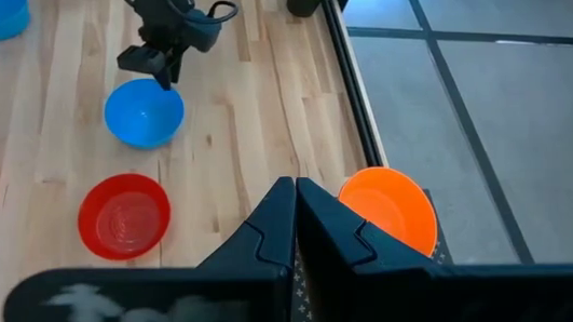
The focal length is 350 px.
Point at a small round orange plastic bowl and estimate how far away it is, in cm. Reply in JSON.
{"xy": [382, 193], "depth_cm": 43.4}
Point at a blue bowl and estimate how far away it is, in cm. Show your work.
Location: (145, 109)
Edges: (109, 97), (177, 129)
Size in the image = sqrt((177 - 109)^2 + (129 - 97)^2) = 75 px
Physical size: about 11.5 cm
Distance = focal length * physical size / size in the image = 350 * 11.5 / 75 = 53.7 cm
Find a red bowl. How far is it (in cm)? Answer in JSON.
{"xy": [125, 206], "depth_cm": 51.2}
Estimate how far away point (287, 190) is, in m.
0.093
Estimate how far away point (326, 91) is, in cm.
68.6
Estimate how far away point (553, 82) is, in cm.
209.5
